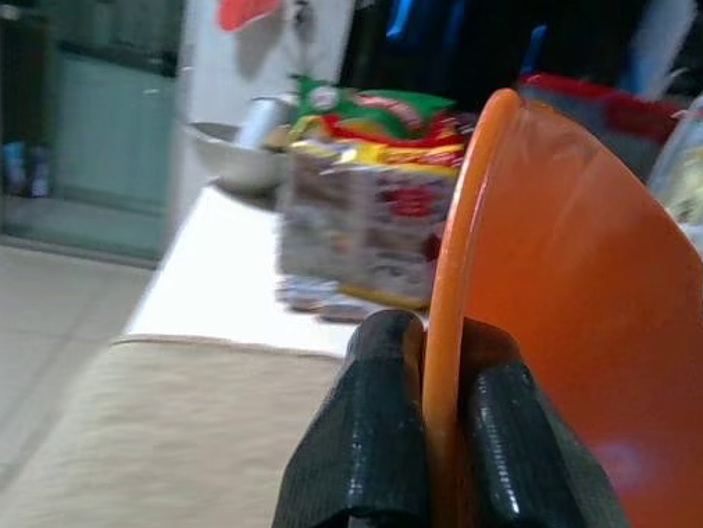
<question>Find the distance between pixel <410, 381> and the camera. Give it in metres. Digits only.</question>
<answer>0.068</answer>
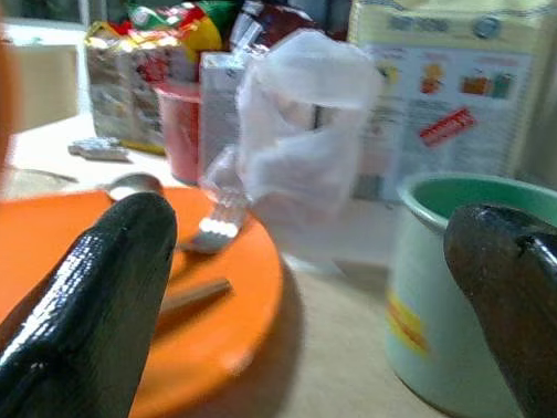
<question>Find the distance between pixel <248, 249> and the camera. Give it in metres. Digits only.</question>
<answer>0.279</answer>
